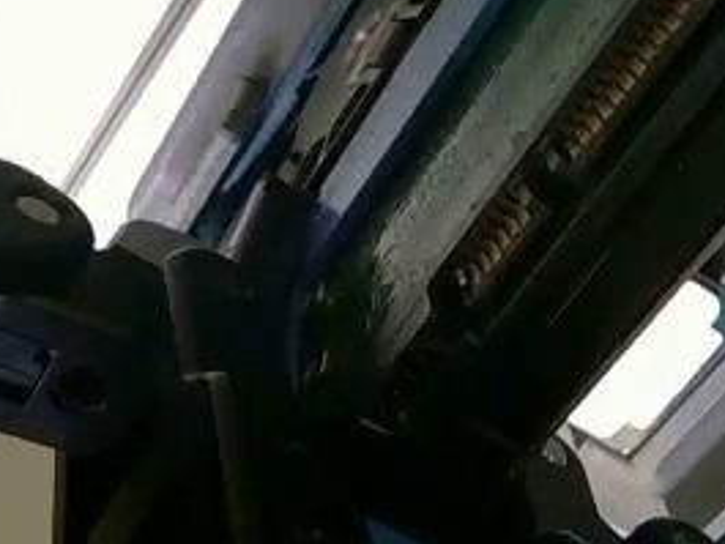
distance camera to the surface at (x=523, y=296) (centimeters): 10.6
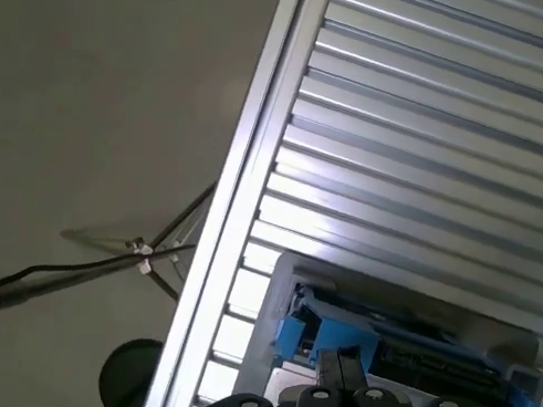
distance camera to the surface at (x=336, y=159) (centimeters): 34.3
